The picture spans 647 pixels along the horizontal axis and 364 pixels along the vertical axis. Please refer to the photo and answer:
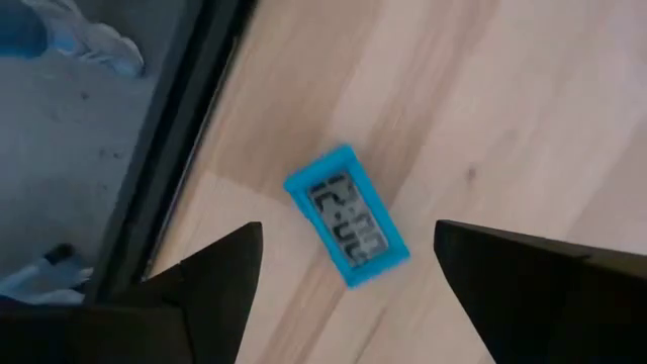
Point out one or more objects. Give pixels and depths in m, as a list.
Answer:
- small blue digital clock (349, 214): 0.153 m

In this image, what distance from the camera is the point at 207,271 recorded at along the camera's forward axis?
2.78 inches

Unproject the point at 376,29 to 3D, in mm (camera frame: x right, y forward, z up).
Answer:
(24, 145, 67)

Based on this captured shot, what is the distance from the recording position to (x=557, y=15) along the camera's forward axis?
0.481ft

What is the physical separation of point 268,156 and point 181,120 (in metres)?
0.042

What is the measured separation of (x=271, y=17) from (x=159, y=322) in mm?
130

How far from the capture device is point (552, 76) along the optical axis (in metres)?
0.153

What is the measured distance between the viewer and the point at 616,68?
6.03 inches

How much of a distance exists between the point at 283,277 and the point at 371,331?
0.059 meters

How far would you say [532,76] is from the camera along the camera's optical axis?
153 millimetres

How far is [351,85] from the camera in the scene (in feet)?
0.494

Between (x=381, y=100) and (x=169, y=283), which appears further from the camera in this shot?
(x=381, y=100)

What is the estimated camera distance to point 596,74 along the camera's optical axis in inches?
6.04

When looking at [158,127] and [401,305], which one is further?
[401,305]

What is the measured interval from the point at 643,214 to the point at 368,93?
16.1 centimetres

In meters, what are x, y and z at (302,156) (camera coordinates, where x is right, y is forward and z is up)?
(-0.009, 0.158, 0.012)

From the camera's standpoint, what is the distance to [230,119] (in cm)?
15.3

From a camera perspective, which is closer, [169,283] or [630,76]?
[169,283]
